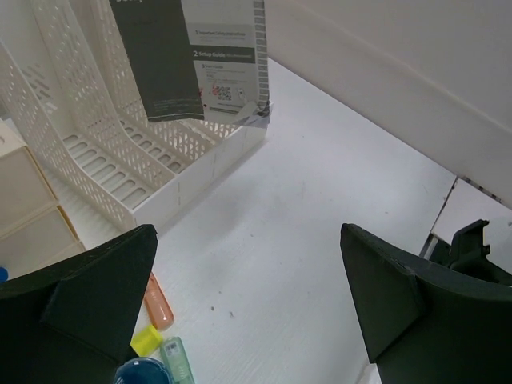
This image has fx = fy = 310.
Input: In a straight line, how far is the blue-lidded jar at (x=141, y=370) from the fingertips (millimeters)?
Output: 246 mm.
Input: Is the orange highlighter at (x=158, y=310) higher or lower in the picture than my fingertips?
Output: Lower.
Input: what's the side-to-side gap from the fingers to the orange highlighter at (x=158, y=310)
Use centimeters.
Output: 12.1 cm to the left.
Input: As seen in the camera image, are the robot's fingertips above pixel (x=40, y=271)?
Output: Yes.
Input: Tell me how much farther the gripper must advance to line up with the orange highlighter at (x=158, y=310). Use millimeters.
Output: 56 mm.
